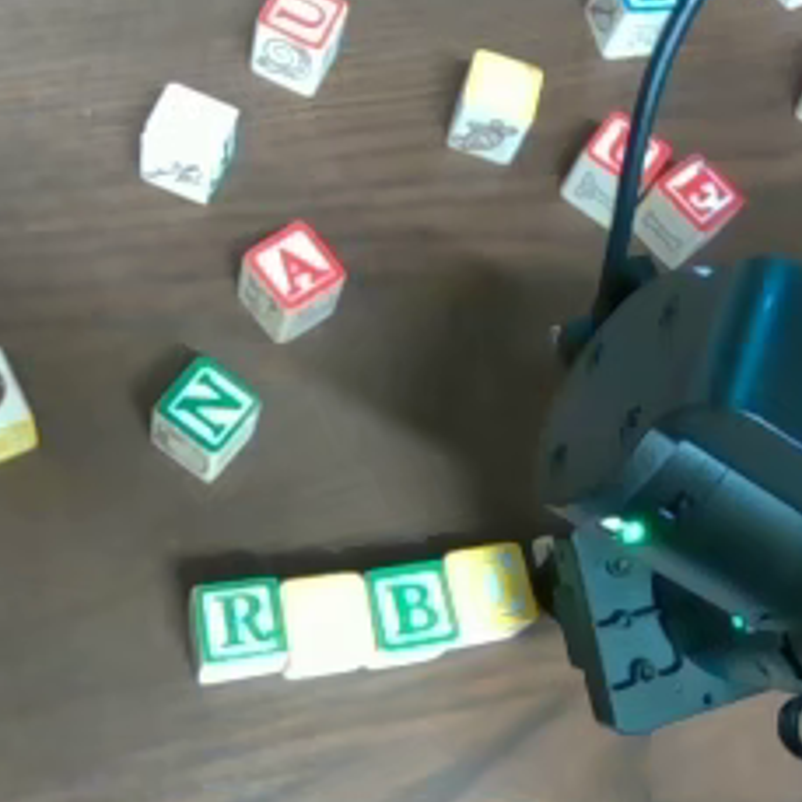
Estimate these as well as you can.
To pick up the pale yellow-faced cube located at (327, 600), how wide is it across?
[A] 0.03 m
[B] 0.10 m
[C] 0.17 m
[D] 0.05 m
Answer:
A
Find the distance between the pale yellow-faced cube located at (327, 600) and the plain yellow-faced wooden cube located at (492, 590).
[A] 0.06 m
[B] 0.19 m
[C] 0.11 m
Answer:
A
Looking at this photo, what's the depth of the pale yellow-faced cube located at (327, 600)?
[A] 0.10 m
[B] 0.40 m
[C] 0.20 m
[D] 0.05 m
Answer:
B
